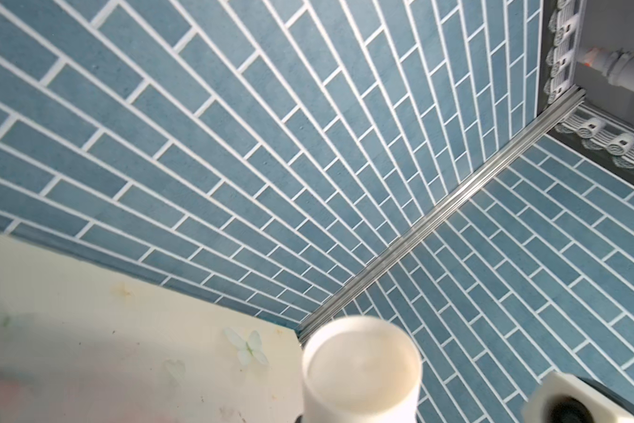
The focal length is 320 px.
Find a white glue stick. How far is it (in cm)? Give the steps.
Position in the image: (361, 355)
Endpoints: (303, 407), (415, 409)
Size in pixels = sqrt((415 - 303)^2 + (409 - 407)^2) = 112 px
Real size ≈ 2.1 cm
Depth = focal length * real size / size in pixels = 320 * 2.1 / 112 = 6.0 cm
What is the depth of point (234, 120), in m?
0.460
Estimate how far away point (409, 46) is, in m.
0.516
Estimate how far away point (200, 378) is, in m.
0.499
